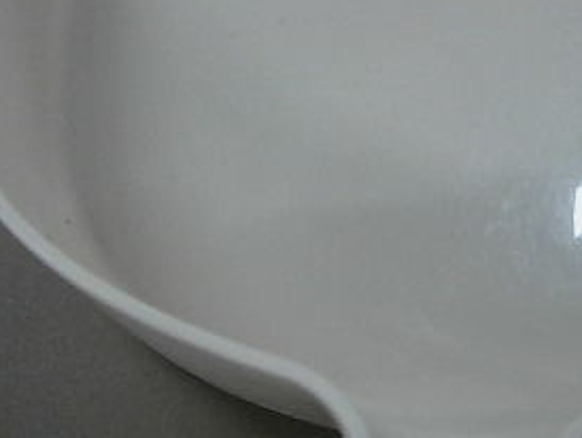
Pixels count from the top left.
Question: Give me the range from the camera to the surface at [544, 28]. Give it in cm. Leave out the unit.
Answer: 25.9

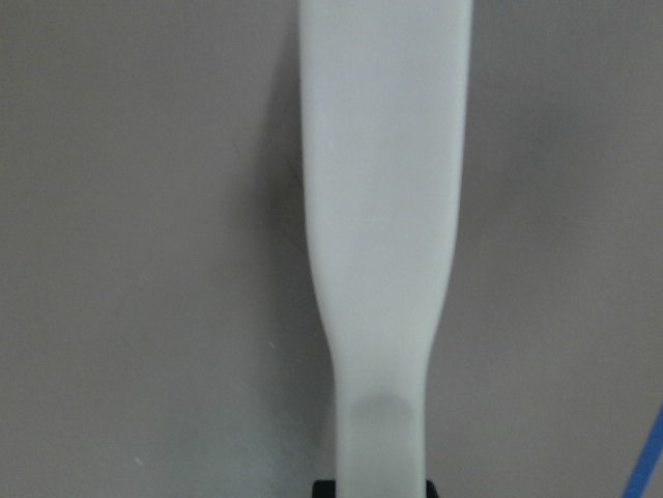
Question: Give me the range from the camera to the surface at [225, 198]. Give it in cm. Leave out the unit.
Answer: 23.1

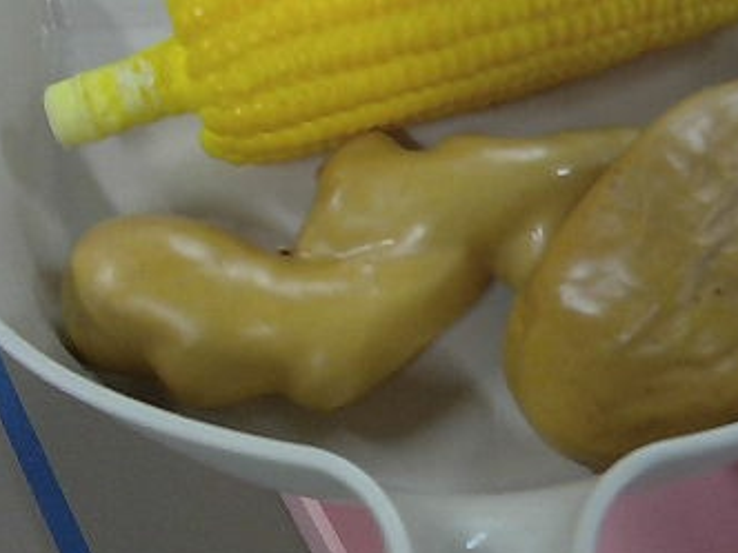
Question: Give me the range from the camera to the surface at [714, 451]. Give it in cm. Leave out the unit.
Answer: 14.5

